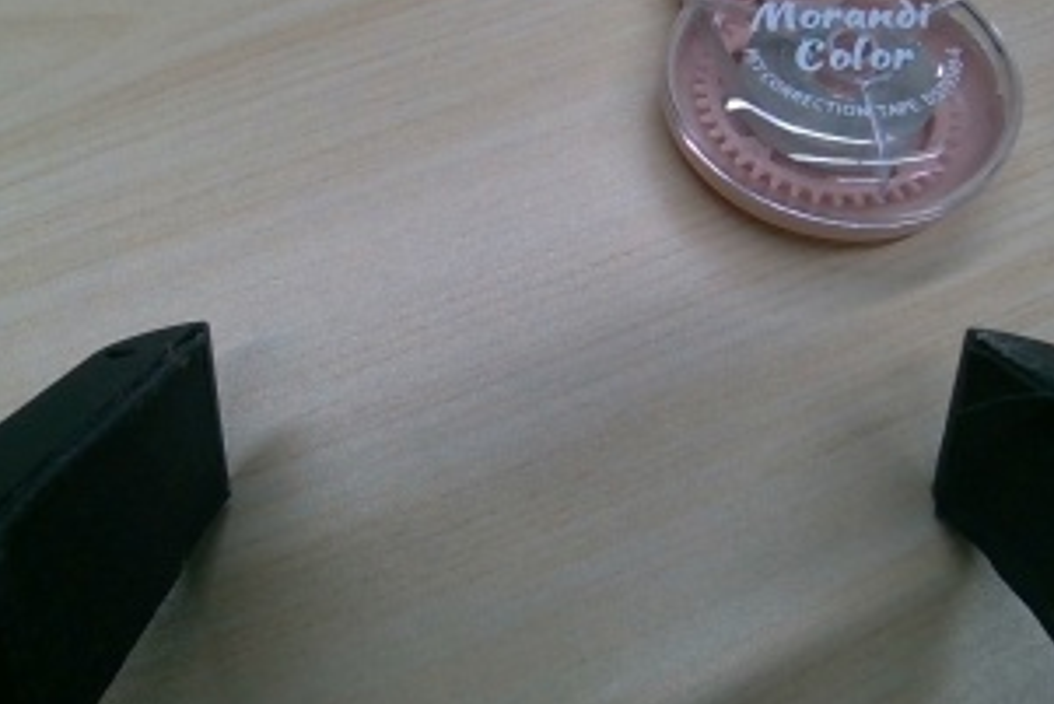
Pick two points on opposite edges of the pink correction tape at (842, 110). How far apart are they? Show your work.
Real size ≈ 5.5 cm
Opposite edges: (670, 70), (1013, 70)
Size in the image = 1013 − 670 = 343 px
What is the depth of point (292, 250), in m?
0.116
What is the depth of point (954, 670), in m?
0.089
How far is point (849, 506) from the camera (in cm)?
9.8
